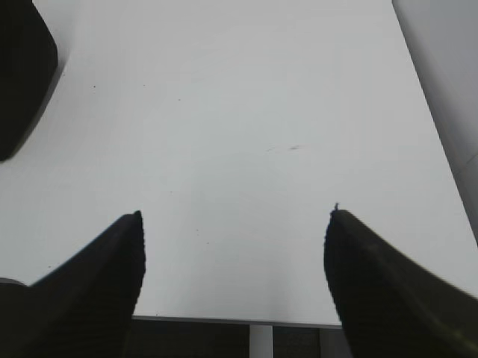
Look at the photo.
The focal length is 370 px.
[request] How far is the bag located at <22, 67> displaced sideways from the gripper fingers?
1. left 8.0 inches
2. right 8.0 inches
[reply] 1.
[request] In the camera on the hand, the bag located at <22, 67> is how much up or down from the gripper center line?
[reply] Up 0.4 inches.
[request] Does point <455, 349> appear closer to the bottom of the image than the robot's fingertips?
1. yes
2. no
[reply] 1.
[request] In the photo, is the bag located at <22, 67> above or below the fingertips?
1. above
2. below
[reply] 1.
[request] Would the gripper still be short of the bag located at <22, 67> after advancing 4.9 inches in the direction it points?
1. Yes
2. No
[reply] 1.
